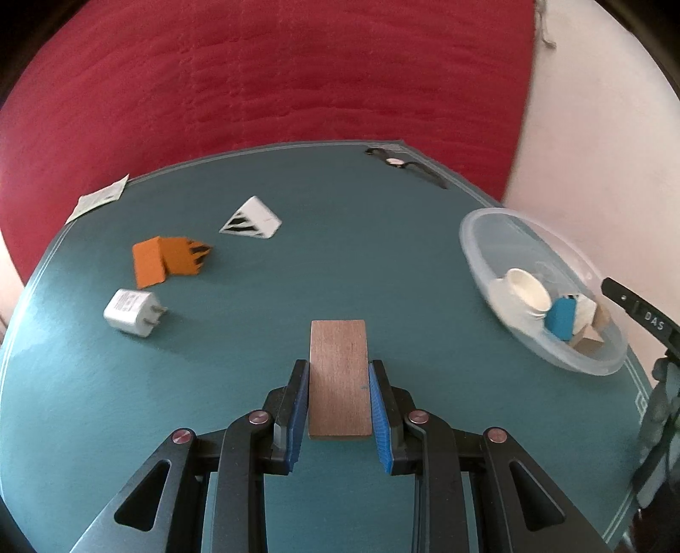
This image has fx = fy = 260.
depth of the spot at (508, 352)
Use inches.
Approximately 6.6 in.
How far away from the viewer does the spot at (223, 289) sit in inches?
Approximately 7.5 in.
Measure the straight-line distance from the spot at (160, 425) to the spot at (223, 289). Use inches.
Approximately 4.4 in.
Could you estimate how far the spot at (372, 130) is from the camera in inches?
Approximately 20.2 in.
Which is closer: the spot at (160, 425), the spot at (544, 172)?
The spot at (160, 425).
please estimate depth for the spot at (229, 246)
Use inches.
Approximately 8.9 in.
